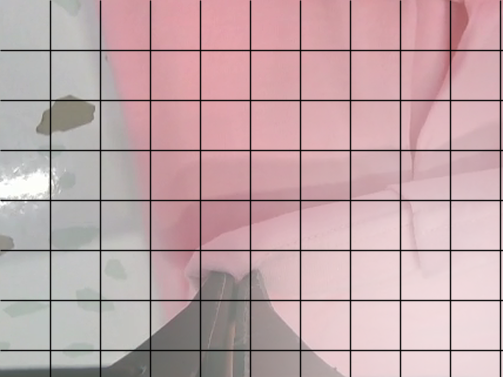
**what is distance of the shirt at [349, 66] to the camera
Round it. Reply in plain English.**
It's 17 cm away.

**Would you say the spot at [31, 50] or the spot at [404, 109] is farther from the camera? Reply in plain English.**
That's the spot at [404, 109].

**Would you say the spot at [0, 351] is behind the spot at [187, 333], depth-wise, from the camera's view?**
Yes.

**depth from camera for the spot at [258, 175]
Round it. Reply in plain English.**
17 cm or so.

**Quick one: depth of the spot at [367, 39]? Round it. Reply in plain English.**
I'd say 16 cm.

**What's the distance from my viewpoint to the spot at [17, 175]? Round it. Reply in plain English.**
15 cm, roughly.

